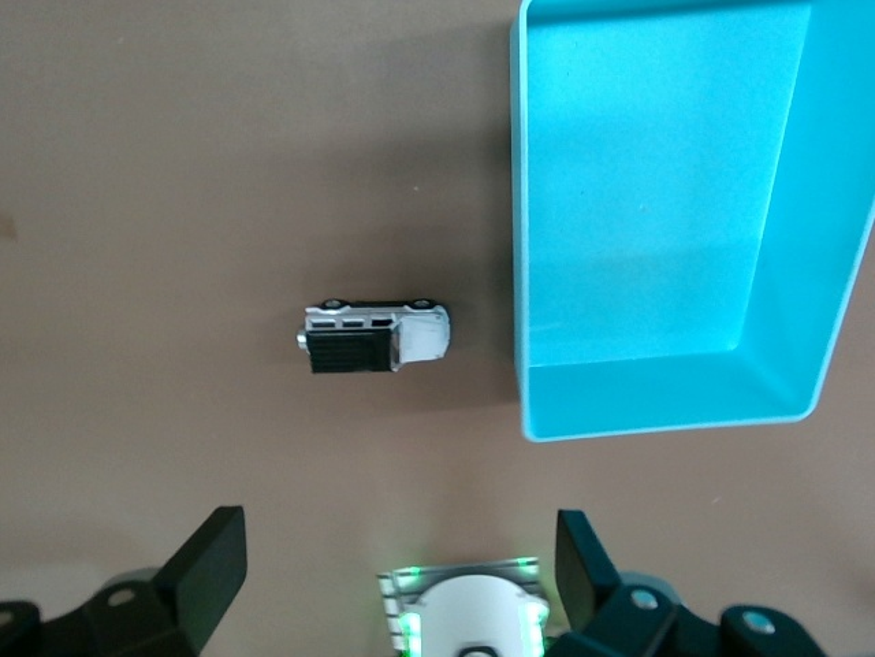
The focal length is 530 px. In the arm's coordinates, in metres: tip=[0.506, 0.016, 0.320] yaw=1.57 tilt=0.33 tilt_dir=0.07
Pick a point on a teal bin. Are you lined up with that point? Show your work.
Teal bin: at (693, 137)
Where the gripper would land: (414, 237)
Offset right in the picture ≈ 0.228 m
Offset up in the picture ≈ 0.081 m
Picture right, in the arm's axes = (cos(yaw), sin(yaw)) = (cos(1.57), sin(1.57)) = (0.001, 1.000)
Picture up, in the arm's axes = (-sin(yaw), cos(yaw)) = (-1.000, 0.001)
Move = offset right × picture right + offset up × picture up = 0.228 × (0.001, 1.000) + 0.081 × (-1.000, 0.001) = (-0.081, 0.228) m
New position = tip + move = (0.506, 0.016) + (-0.081, 0.228) = (0.425, 0.244) m
Length of the move = √((-0.081)² + 0.228²) = 0.242 m
Lined up (within 0.02 m)? 0.242 ≥ 0.02, so no
